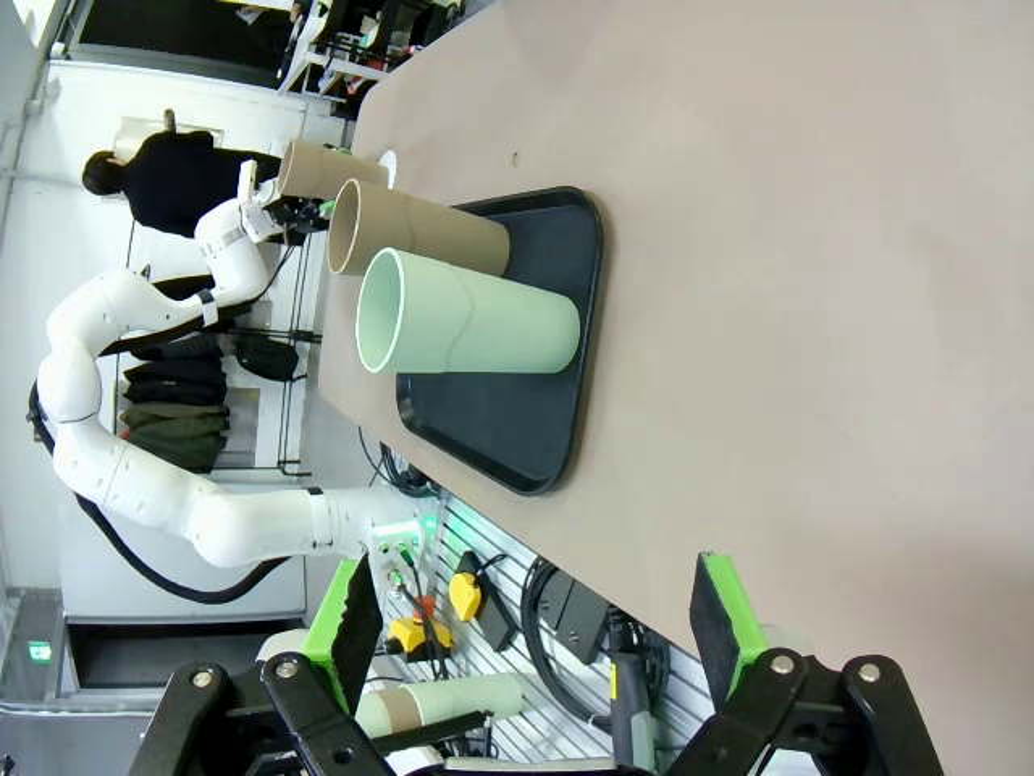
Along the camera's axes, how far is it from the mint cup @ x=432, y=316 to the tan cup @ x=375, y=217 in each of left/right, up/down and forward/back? left 6.2 cm; up 9.7 cm; forward 8.2 cm
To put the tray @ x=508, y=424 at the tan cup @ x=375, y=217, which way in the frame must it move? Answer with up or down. up
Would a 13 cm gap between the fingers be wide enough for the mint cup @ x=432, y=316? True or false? true
